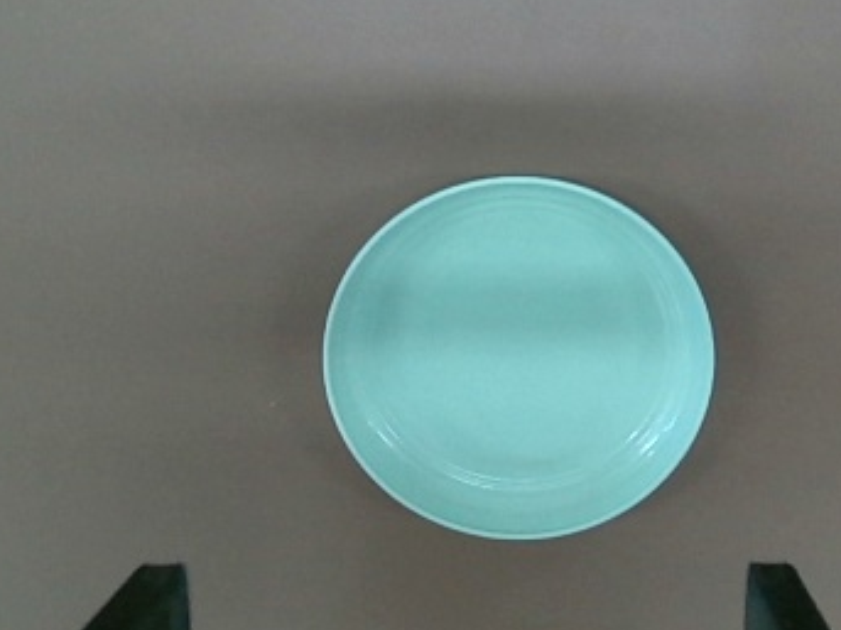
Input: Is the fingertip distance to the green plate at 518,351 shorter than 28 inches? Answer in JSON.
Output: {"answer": true}
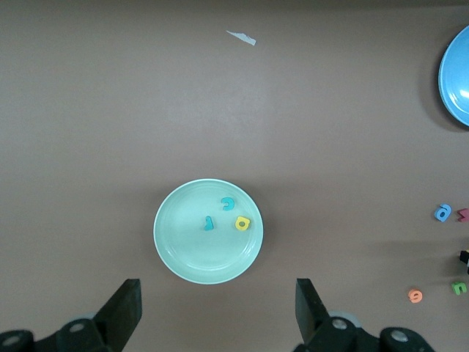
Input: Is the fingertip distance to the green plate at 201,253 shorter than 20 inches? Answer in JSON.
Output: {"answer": true}
